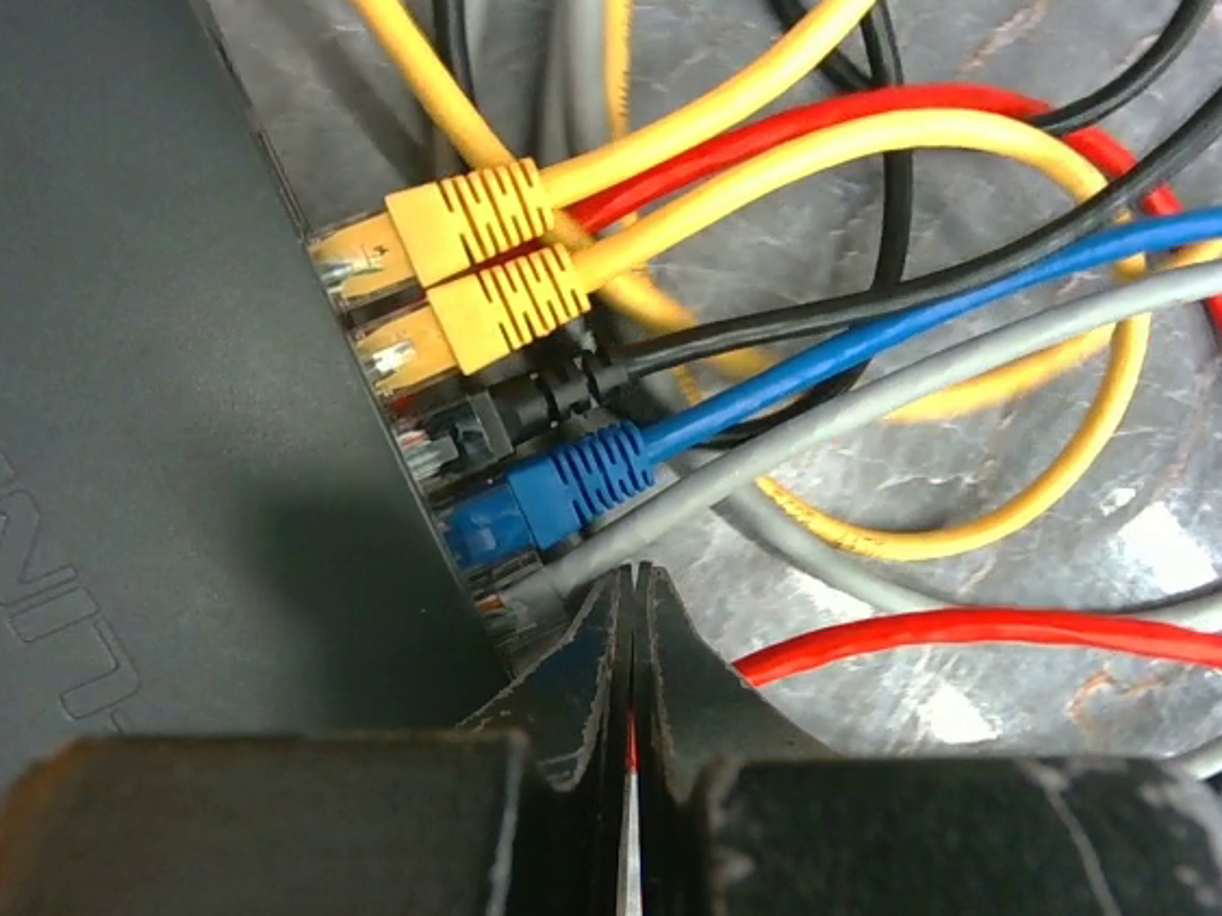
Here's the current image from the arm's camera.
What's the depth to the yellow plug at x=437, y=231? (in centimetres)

12.4 centimetres

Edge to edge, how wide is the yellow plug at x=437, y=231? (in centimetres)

1.3 centimetres

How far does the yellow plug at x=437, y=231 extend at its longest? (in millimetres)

35 millimetres

